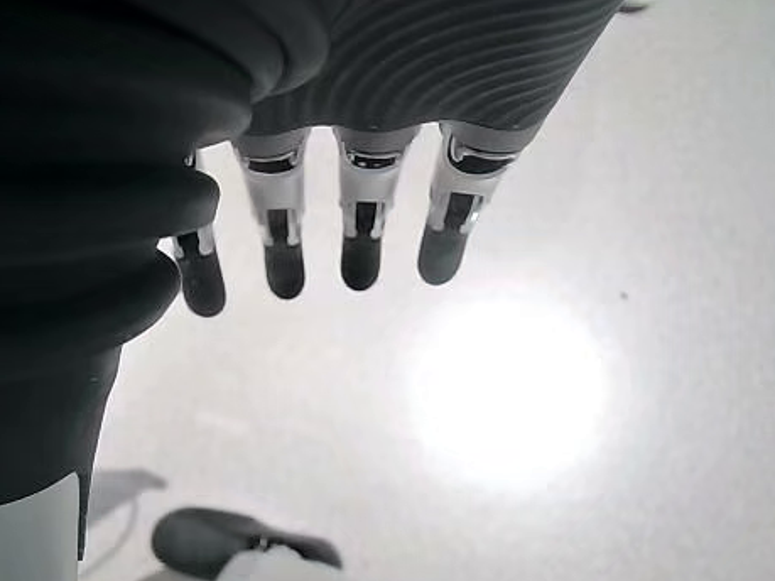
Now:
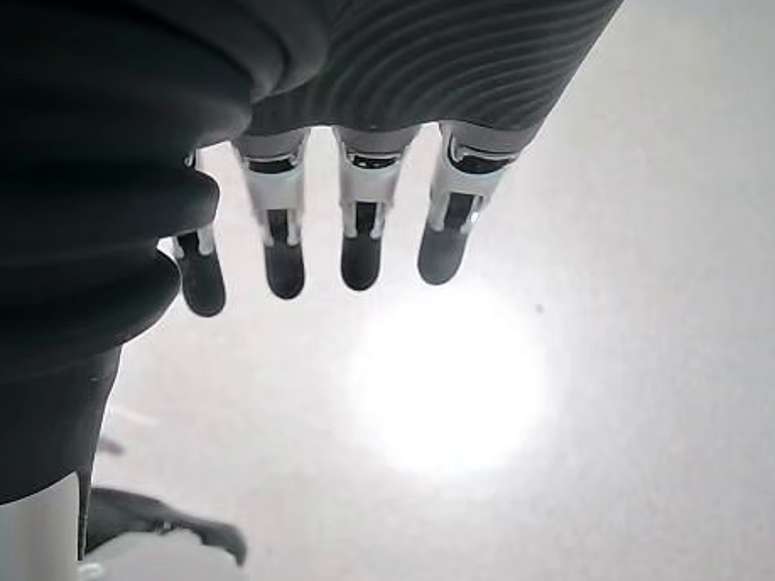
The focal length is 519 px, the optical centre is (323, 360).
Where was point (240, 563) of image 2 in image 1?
[338, 579]
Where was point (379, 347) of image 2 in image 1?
[458, 349]
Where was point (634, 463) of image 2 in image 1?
[747, 451]
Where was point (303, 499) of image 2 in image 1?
[395, 510]
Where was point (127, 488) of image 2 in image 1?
[220, 506]
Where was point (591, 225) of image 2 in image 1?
[669, 206]
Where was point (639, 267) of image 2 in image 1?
[726, 244]
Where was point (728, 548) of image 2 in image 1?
out of view
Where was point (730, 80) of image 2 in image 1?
out of view
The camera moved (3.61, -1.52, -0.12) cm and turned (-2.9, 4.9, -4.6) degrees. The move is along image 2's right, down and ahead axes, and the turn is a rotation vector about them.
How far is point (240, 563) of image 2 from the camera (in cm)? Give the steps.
Match in image 1: (338, 579)
Lens distortion: small
Corrected for the turn = (338, 579) rotated by (2.9, -4.9, 4.6) degrees = (277, 548)
Parallax in x = 277 − 240 = 37 px
Pixels from centre = 277 − 323 = -46 px
Depth = (focal length × move right − pixels from centre × move ahead) ÷ parallax = (519 × 3.61 − (-46) × (-0.12)) ÷ 37 = (1873.59 − 5.52) ÷ 37 = 1868.07 ÷ 37 = 50.5 cm
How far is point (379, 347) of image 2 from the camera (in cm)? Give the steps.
Match in image 1: (458, 349)
Lens distortion: small
Corrected for the turn = (458, 349) rotated by (2.9, -4.9, 4.6) degrees = (413, 332)
Parallax in x = 413 − 379 = 34 px
Pixels from centre = 413 − 323 = 90 px
Depth = (focal length × move right − pixels from centre × move ahead) ÷ parallax = (519 × 3.61 − 90 × (-0.12)) ÷ 34 = (1873.59 − (-10.8)) ÷ 34 = 1884.39 ÷ 34 = 55.4 cm
